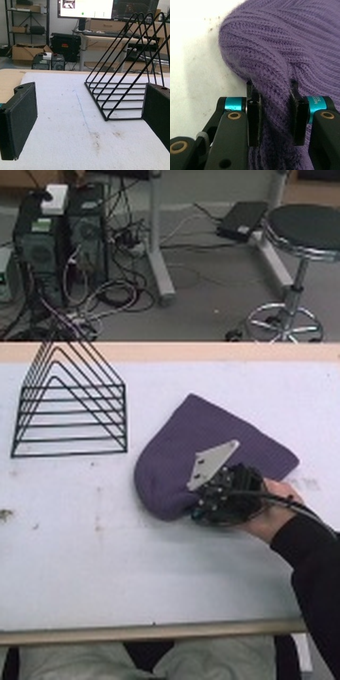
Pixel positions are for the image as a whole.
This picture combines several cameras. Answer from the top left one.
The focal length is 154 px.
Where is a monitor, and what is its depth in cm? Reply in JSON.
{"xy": [85, 8], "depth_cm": 165.0}
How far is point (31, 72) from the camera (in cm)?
50.6
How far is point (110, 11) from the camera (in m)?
1.72
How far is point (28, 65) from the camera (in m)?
2.55
